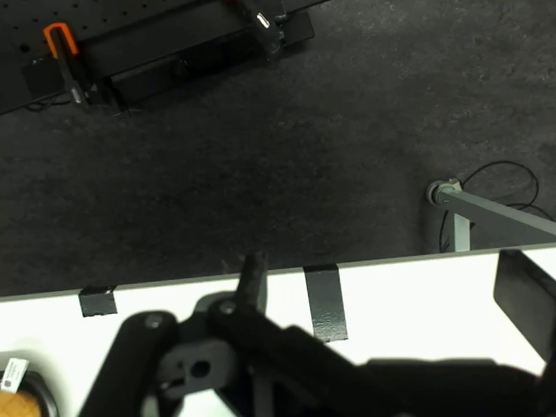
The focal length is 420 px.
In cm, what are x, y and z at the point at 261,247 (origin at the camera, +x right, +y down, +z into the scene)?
(-5.6, 13.7, 148.9)

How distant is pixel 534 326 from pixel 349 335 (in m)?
0.53

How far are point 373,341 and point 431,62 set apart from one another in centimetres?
104.8

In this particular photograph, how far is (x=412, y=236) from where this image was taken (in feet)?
4.88

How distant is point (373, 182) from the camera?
1.45 meters

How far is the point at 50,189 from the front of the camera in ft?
4.69

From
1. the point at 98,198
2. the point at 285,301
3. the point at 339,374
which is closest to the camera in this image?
the point at 339,374

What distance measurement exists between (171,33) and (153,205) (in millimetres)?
973

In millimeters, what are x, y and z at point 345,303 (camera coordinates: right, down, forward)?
(101, 141, 628)

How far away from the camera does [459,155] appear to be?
56.00 inches

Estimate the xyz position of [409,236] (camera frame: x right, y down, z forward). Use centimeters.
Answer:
(46.8, 9.8, 148.7)

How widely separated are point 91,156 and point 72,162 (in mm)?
64

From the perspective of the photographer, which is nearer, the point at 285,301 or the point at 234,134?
the point at 285,301

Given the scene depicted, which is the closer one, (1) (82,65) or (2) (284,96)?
(1) (82,65)

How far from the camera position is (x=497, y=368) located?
0.09 metres

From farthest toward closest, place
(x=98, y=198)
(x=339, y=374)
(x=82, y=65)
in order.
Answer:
(x=98, y=198) → (x=82, y=65) → (x=339, y=374)

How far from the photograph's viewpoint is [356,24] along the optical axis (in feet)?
4.37

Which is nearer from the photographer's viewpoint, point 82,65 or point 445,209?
point 82,65

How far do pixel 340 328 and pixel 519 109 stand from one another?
1156mm

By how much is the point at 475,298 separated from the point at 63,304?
599mm

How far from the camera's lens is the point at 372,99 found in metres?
1.39

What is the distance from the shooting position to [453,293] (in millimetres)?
625

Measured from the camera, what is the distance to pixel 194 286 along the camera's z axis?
61.3cm
